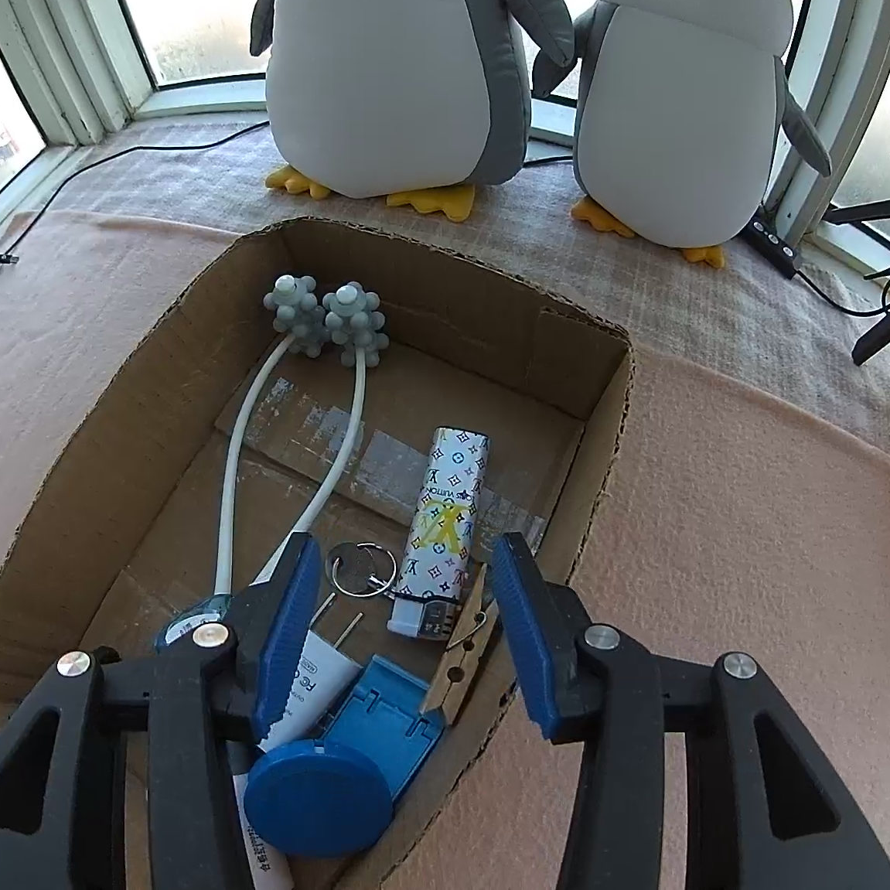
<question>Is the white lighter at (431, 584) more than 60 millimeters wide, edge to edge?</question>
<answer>no</answer>
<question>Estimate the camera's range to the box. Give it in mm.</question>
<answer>180</answer>
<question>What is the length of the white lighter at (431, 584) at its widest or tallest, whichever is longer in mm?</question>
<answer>80</answer>
